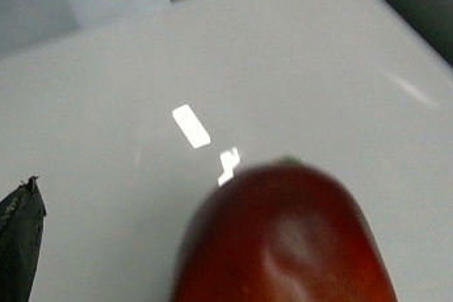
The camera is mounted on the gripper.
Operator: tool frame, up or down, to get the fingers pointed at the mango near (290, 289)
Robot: Down
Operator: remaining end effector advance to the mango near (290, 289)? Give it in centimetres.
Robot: 1.0 cm
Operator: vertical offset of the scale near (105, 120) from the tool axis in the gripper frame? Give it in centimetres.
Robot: Down 6.5 cm
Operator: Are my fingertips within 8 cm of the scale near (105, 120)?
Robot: No
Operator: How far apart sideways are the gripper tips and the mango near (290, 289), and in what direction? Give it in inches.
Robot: Right 0.5 in
